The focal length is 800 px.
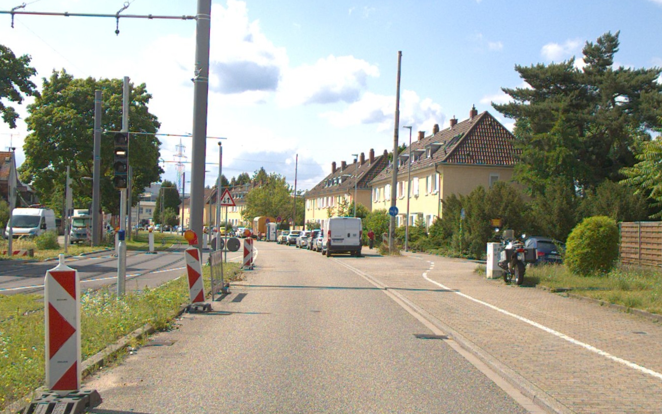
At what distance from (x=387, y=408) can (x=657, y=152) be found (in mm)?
14765

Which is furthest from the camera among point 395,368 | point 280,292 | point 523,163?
point 523,163

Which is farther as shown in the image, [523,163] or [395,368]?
[523,163]

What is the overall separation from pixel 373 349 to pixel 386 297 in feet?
27.0

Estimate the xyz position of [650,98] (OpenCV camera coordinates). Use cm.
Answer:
(2049, -660, 5137)

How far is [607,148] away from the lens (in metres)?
55.2

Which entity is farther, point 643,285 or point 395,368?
point 643,285

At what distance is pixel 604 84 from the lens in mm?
52576

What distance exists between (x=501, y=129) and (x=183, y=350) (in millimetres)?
52310

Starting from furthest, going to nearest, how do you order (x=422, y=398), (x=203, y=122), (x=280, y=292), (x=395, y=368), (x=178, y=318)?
1. (x=203, y=122)
2. (x=280, y=292)
3. (x=178, y=318)
4. (x=395, y=368)
5. (x=422, y=398)

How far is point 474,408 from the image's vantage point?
6.97 meters

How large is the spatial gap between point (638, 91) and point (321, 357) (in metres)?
52.6

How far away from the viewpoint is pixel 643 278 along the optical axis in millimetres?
20800

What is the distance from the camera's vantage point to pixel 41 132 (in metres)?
58.7

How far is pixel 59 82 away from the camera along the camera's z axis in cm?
6097

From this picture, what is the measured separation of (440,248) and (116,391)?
44705mm

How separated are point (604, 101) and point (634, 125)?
347cm

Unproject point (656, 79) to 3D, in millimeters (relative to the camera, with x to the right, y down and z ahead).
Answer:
(22126, -8257, 54598)

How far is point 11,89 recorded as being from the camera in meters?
33.0

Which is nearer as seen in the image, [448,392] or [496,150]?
[448,392]

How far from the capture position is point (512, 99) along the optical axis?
188 ft

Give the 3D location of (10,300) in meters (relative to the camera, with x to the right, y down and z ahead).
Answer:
(-7.04, 1.95, 17.51)

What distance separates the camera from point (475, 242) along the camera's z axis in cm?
4590
